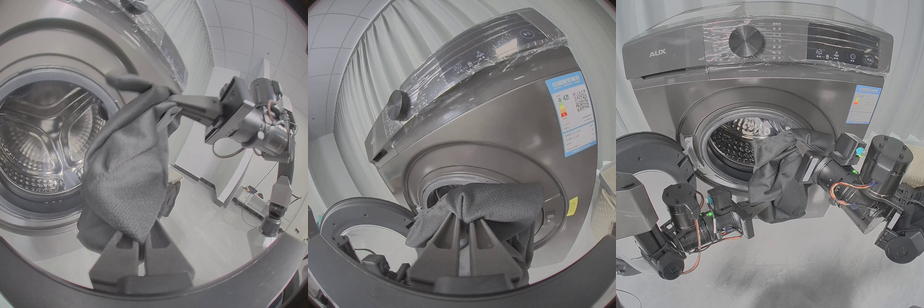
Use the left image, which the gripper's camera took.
Q1. Is it pixel 73,194 or pixel 210,210 that's closer to the camera?
A1. pixel 73,194

Q2. Is it pixel 84,120 or pixel 210,197 that's closer to the camera?
A2. pixel 84,120

Q3. Is it pixel 88,113 or pixel 180,144 that's closer to the camera?
A3. pixel 88,113

Q4. Distance of pixel 55,164 from the lens?
A4. 14.0 inches

Q5. In the actual world, pixel 180,144 is how far from pixel 88,113?
A5. 80.0 inches

